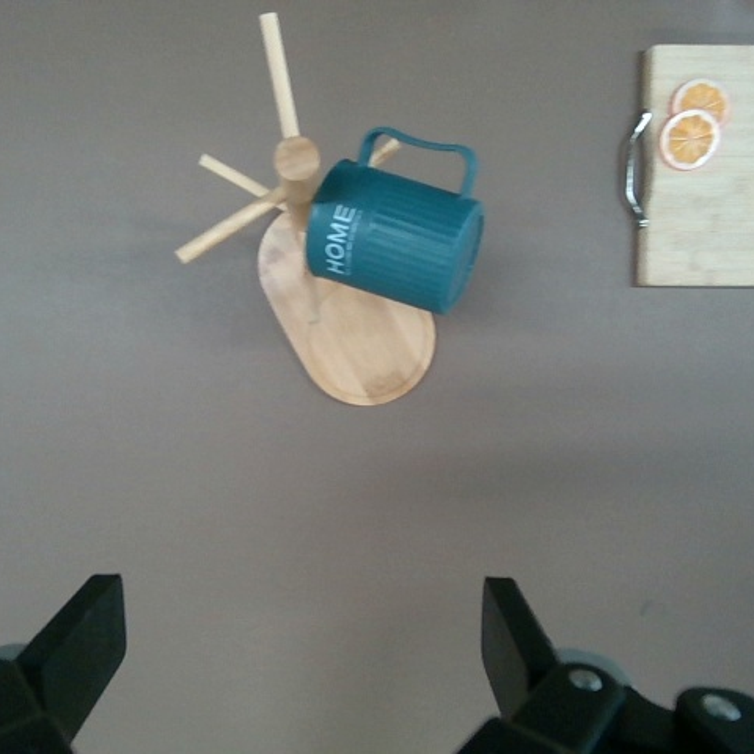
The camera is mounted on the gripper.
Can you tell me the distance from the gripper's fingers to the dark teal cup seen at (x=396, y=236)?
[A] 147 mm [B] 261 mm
B
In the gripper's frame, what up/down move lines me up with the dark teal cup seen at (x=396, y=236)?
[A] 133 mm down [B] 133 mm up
B
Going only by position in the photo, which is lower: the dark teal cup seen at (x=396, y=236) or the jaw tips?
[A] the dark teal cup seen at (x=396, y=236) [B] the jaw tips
B
